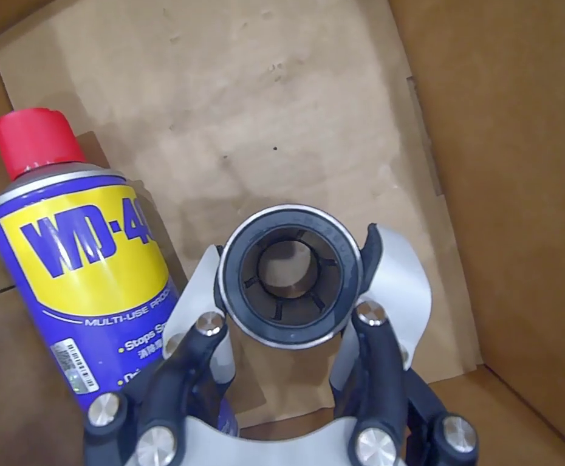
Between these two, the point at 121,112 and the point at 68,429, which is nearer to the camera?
the point at 68,429

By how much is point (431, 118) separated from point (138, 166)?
0.156m

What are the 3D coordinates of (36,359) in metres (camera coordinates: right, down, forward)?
(-0.117, 0.060, 0.127)

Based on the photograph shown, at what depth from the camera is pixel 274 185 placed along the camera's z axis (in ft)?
0.524

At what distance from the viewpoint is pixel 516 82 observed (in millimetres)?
90

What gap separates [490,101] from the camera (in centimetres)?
10.4

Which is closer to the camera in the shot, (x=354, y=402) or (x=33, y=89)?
(x=354, y=402)

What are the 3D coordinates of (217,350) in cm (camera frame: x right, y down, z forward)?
(-2.1, 3.6, 8.7)

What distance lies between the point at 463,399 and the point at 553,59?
166 mm

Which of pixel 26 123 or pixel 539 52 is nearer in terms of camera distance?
pixel 539 52

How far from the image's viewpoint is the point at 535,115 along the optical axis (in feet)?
0.286

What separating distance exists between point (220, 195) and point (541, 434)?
7.87 inches

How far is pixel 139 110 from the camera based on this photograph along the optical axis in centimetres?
15.6

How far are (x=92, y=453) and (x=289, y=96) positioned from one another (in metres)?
0.159

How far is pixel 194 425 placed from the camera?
0.060 metres

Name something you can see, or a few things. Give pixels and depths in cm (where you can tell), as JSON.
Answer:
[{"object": "black ring", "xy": [265, 327]}, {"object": "can", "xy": [84, 256], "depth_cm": 11.0}]

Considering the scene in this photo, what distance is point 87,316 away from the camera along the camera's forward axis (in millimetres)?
109

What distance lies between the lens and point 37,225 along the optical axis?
0.104 m
